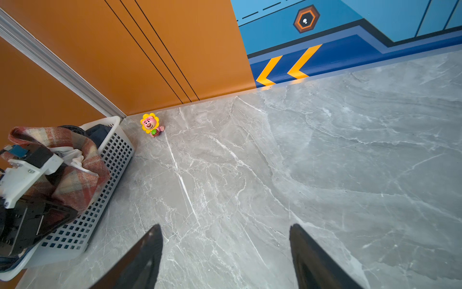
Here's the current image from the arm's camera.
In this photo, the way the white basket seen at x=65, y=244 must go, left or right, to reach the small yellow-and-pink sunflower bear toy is right.
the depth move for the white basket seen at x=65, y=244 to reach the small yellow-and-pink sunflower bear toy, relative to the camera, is farther
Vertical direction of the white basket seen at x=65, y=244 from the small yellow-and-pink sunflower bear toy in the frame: down
